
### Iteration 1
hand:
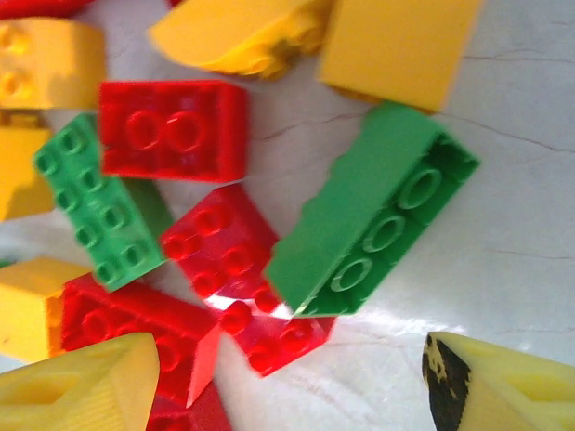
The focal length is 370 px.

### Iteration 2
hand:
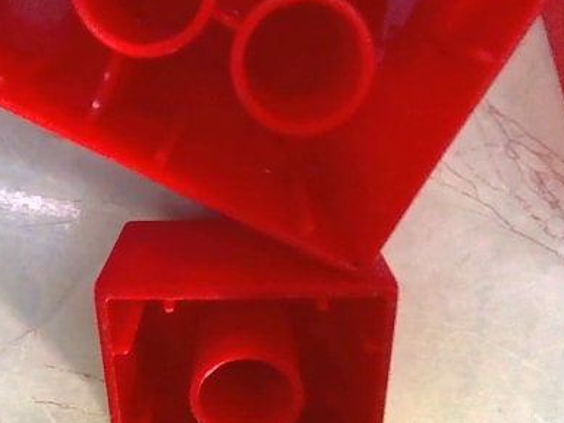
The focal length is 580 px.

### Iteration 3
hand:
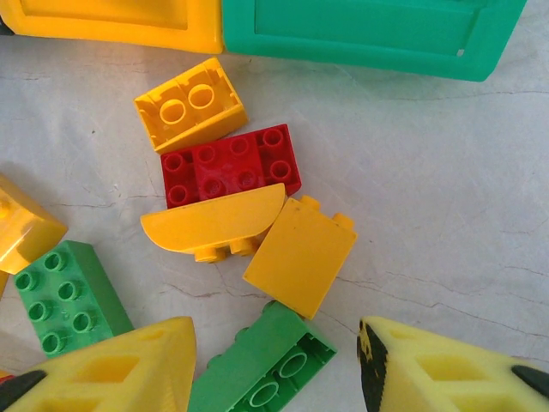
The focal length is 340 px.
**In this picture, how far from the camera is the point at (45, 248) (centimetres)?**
around 17.7 centimetres

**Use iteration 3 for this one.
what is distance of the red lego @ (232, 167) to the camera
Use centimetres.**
around 15.8 centimetres

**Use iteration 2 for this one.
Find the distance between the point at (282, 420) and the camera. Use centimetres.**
around 6.3 centimetres

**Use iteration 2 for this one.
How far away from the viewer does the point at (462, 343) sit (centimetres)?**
around 9.1 centimetres

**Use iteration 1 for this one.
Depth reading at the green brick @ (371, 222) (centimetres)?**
around 10.0 centimetres

